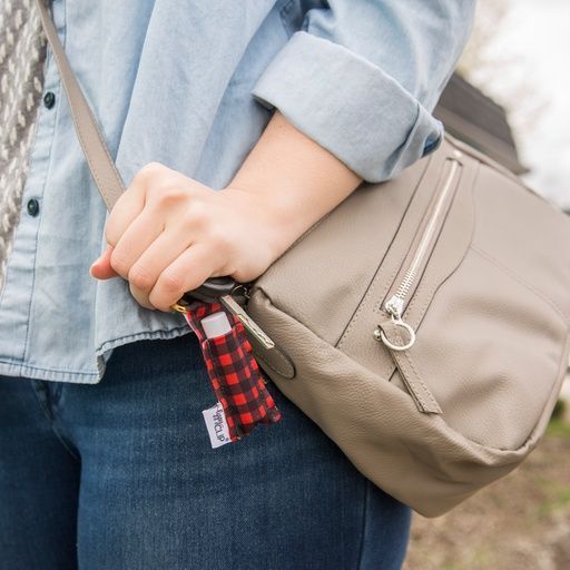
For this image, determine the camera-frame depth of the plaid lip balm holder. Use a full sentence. The depth of the plaid lip balm holder is 27.7 in.
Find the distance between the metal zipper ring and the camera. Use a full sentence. The image puts the metal zipper ring at a depth of 28.8 in.
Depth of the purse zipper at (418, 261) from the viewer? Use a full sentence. In camera coordinates, the purse zipper at (418, 261) has a depth of 30.6 in.
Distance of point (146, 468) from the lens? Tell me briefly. Measured from the camera, point (146, 468) is 29.6 in away.
